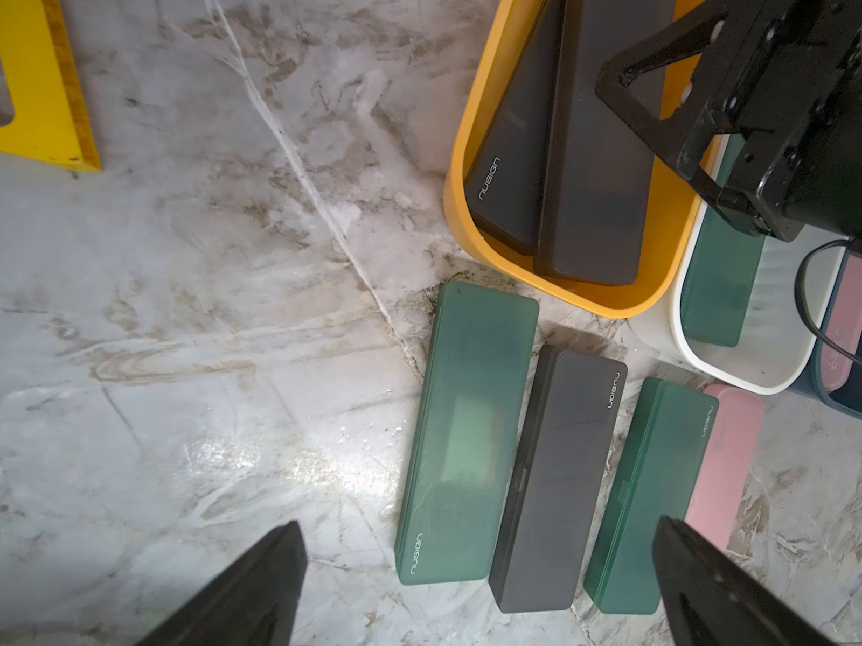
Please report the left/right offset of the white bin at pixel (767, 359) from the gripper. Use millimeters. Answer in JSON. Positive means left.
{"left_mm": -250}
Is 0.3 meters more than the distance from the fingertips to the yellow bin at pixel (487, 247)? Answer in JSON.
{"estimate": true}
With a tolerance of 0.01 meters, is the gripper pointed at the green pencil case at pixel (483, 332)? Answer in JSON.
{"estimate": false}
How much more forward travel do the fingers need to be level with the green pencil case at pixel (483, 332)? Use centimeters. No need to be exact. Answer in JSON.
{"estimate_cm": 16}
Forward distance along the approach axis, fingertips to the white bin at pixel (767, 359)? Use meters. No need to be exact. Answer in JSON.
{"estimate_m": 0.21}
